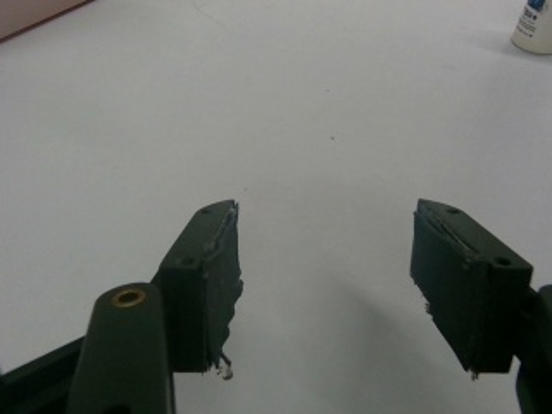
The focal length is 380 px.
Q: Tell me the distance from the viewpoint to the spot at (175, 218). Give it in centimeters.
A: ~15.3 cm
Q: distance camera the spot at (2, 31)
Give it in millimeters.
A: ~251 mm
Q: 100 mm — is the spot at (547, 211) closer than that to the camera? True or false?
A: False
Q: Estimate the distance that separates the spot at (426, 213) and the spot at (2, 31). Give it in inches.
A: ~11.5 in
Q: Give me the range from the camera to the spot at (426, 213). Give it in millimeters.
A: ~90 mm
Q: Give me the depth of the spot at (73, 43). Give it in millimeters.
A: ~246 mm
